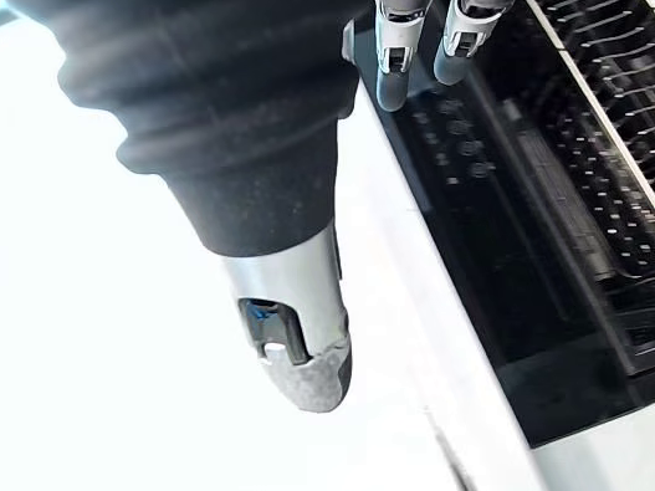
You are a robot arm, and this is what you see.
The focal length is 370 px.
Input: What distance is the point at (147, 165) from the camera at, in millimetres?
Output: Approx. 62 mm
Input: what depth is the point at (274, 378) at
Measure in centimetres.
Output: Approx. 9.5 cm
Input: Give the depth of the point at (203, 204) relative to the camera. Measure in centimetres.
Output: Approx. 6.6 cm
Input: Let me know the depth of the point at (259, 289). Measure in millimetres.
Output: Approx. 78 mm
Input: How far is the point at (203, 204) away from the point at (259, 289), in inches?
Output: Approx. 0.8 in
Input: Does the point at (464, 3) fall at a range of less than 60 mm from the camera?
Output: No
